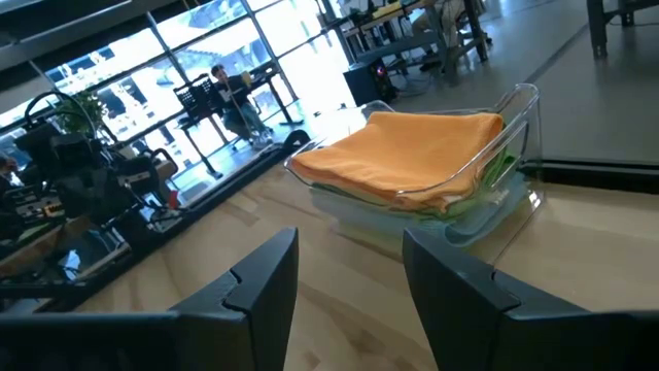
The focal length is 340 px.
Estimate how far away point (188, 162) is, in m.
3.600
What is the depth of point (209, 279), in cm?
47.6
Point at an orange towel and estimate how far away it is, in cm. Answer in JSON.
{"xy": [410, 148], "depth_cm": 37.1}
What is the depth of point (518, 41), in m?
3.475
